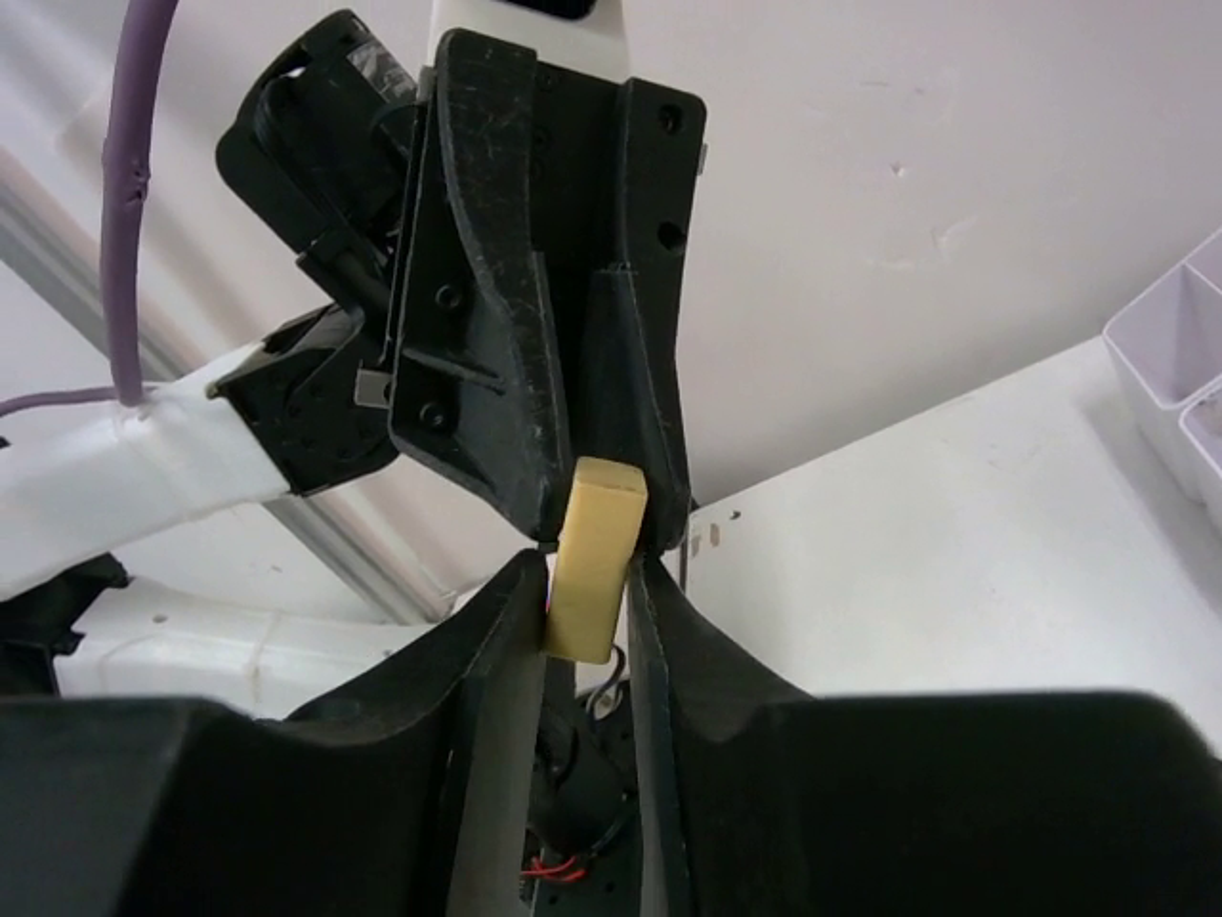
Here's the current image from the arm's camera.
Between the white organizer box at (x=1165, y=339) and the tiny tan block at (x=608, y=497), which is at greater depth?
The white organizer box.

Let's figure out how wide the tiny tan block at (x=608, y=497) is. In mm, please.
12 mm.

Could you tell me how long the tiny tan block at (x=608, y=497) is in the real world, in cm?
3.6 cm.

